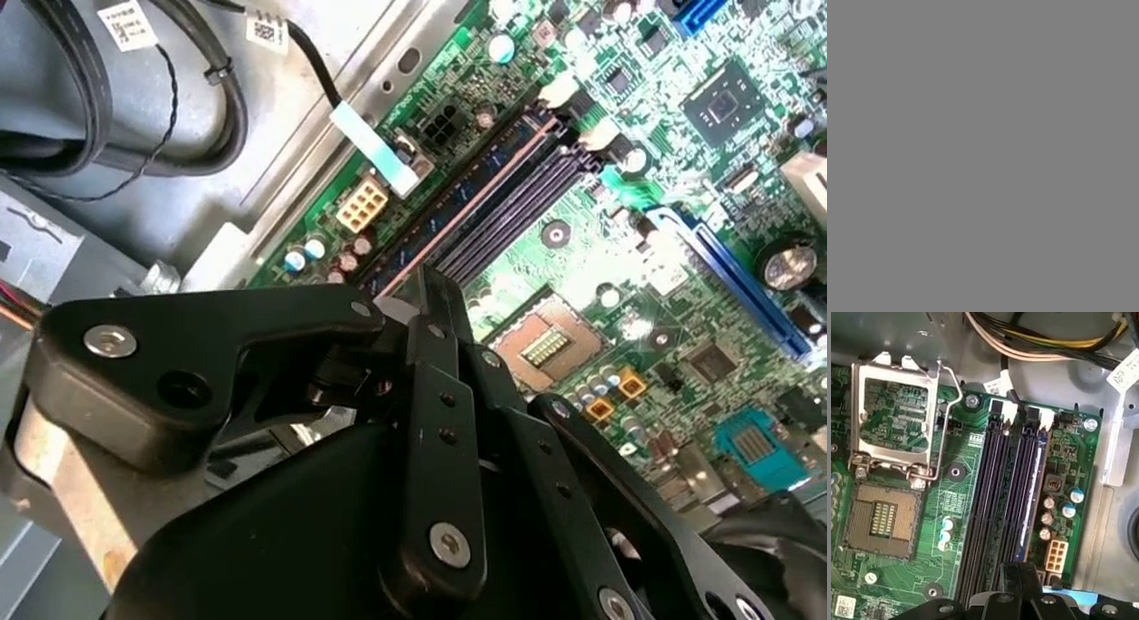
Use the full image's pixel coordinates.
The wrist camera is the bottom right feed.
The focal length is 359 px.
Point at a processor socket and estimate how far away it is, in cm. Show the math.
Location: (890, 517)
Edge pixels: (850, 514), (917, 526)
Size in the image = sqrt((917 - 850)^2 + (526 - 514)^2) = 68 px
Real size: about 4.0 cm
Distance = focal length * real size / size in the image = 359 * 4.0 / 68 = 21.1 cm
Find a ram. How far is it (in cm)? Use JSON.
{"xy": [1031, 494], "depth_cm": 18.7}
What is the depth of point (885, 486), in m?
0.212
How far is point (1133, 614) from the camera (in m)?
0.103
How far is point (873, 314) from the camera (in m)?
0.133
